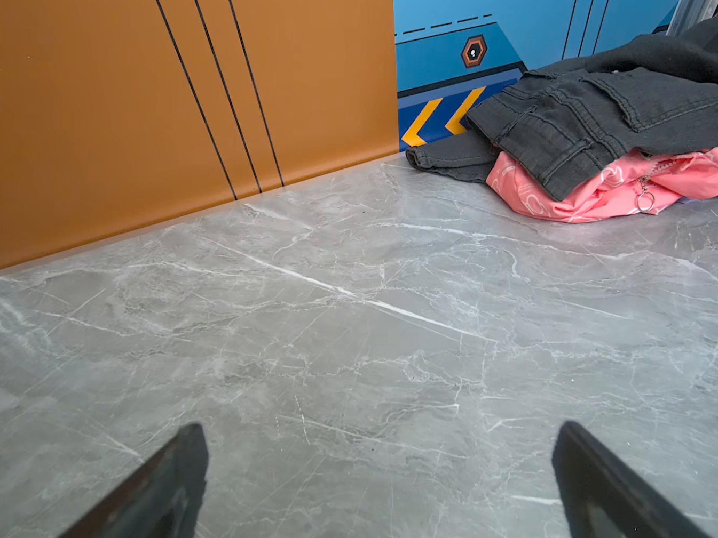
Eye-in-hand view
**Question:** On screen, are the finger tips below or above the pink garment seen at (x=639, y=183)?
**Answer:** Below.

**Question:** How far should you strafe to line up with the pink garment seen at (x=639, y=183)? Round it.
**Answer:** Right: 28 cm.

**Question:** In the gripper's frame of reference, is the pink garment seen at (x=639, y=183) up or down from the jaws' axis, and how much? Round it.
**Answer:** Down: 4 cm.

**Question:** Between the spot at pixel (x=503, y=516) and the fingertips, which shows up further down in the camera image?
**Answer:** The spot at pixel (x=503, y=516).

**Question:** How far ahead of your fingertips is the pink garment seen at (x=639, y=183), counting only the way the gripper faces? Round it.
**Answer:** 31 cm.

